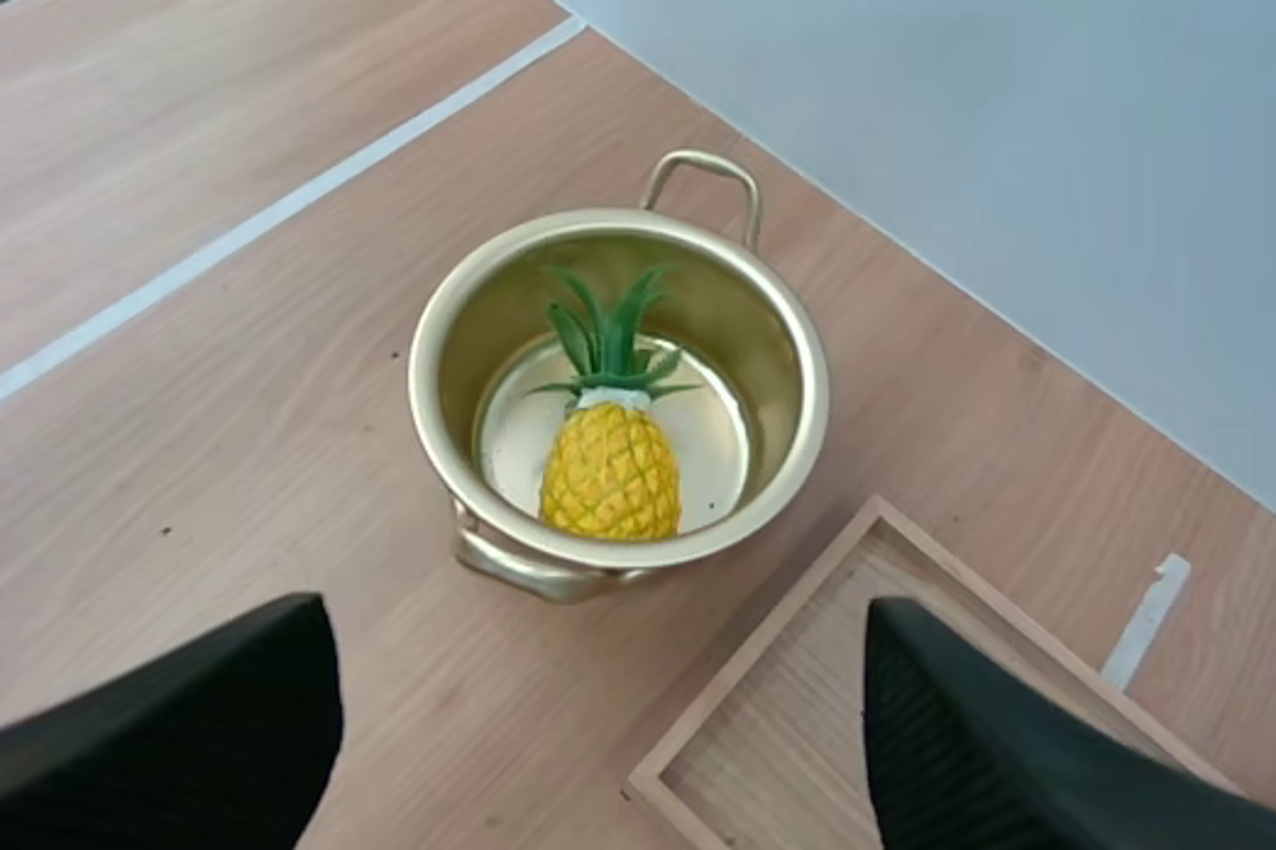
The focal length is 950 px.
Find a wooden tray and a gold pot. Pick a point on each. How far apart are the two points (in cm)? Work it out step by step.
Wooden tray: pixel (754, 775), depth: about 36.3 cm
Gold pot: pixel (746, 433), depth: about 43.5 cm
Difference across the image: about 12.8 cm
Depth difference = 43.5 - 36.3 = 7.2 cm
Distance = sqrt(difference across the image^2 + depth difference^2) = sqrt(12.8^2 + 7.2^2) = 14.7 cm
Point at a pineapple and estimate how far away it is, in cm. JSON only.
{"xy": [612, 475], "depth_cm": 36.3}
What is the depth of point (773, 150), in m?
0.545
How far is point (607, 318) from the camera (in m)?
0.408
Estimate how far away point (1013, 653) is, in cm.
40.1
